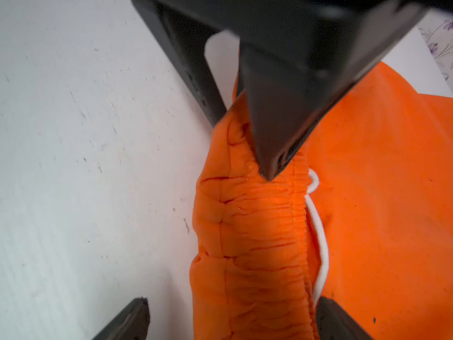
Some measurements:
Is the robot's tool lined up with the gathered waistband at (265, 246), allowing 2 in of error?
Yes.
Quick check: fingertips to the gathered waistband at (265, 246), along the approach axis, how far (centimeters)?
About 2.4 cm.
